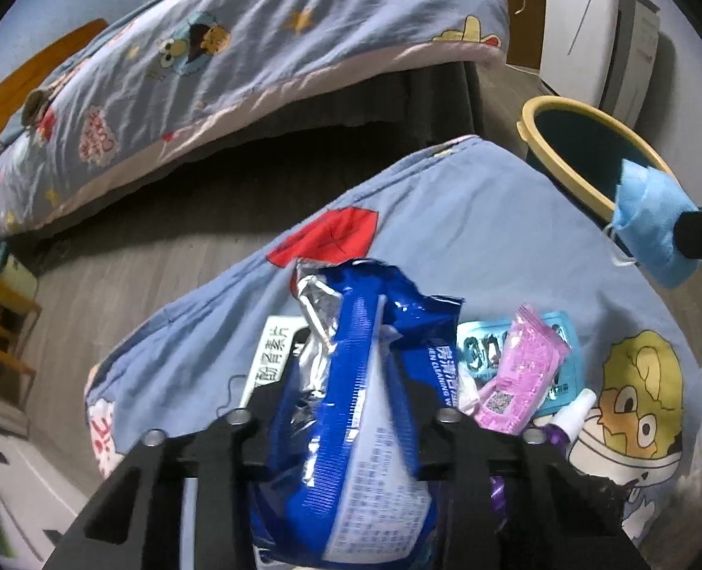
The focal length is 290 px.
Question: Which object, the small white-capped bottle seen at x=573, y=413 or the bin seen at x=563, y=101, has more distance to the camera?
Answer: The bin

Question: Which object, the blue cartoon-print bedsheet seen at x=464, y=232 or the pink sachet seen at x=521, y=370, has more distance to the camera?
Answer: The blue cartoon-print bedsheet

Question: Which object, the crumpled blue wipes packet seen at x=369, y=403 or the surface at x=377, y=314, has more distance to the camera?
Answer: The surface at x=377, y=314

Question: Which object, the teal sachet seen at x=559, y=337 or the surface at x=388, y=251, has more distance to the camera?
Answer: The surface at x=388, y=251

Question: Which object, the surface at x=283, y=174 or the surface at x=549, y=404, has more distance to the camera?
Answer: The surface at x=283, y=174

